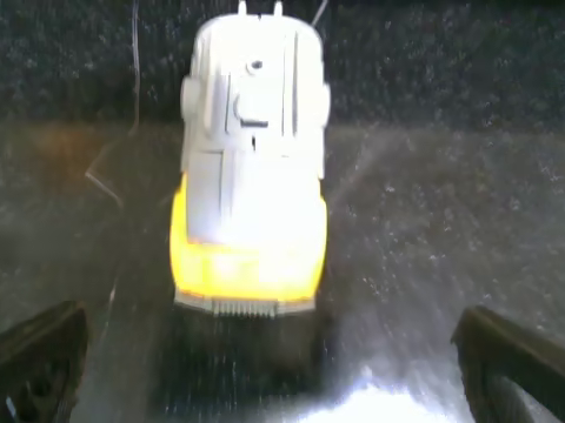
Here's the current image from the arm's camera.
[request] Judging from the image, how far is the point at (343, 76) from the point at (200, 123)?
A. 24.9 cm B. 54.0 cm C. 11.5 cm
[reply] C
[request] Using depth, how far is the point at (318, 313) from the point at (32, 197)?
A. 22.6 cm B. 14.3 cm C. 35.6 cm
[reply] B
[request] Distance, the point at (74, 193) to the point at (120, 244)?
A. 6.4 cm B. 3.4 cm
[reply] B
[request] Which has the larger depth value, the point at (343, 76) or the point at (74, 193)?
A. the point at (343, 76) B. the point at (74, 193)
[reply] A
